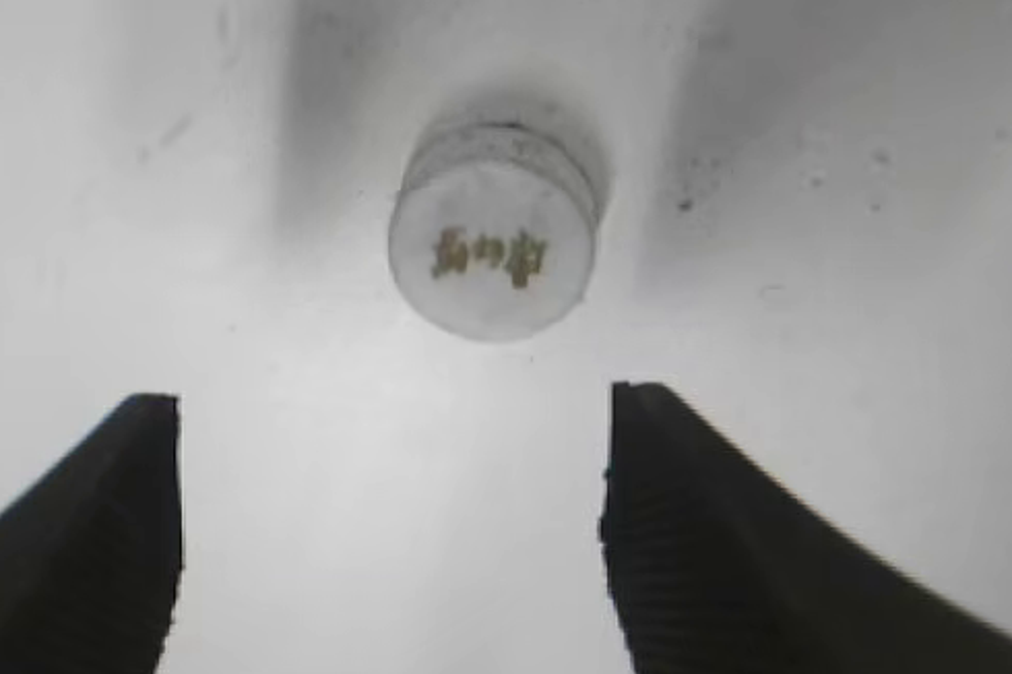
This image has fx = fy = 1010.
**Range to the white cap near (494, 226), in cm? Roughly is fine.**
13 cm or so.

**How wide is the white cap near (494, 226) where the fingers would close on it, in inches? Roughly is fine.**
Just about 1 in.

